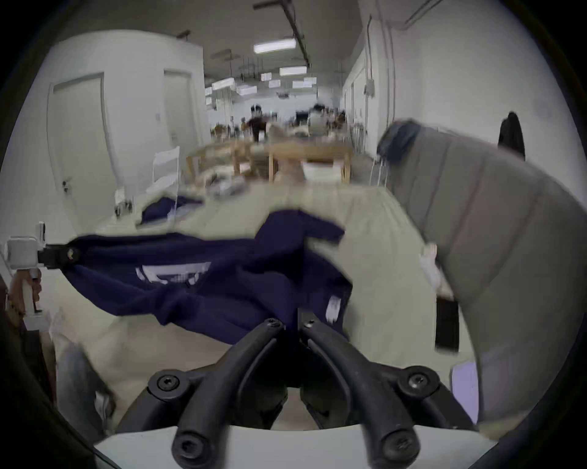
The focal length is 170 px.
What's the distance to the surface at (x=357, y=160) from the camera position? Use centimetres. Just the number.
302.8
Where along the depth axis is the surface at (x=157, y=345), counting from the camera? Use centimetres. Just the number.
24.1
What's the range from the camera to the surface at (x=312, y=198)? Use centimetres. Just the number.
70.9
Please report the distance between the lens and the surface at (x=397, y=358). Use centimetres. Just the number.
22.0
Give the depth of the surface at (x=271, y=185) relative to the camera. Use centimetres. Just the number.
85.9
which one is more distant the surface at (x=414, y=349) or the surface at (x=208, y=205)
surface at (x=208, y=205)
